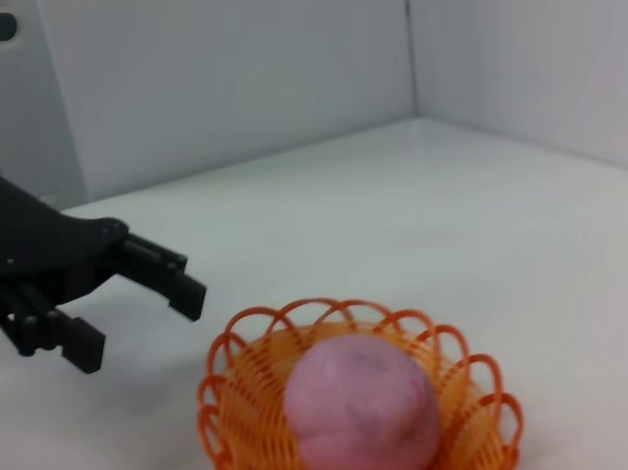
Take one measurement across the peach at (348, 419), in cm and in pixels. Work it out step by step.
Real span ~ 5.9 cm
Opposite edges: (296, 440), (433, 387)
Span in the image = sqrt((433 - 296)**2 + (440 - 387)**2) = 147 px
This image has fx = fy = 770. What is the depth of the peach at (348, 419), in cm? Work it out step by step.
Distance from the camera = focal length * real span / span in the image = 770 * 5.9 / 147 = 30.9 cm
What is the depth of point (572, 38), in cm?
64.6
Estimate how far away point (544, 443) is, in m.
0.337
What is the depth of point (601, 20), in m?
0.611
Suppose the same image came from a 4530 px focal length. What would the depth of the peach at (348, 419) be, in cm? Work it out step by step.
Distance from the camera = focal length * real span / span in the image = 4530 * 5.9 / 147 = 181.8 cm
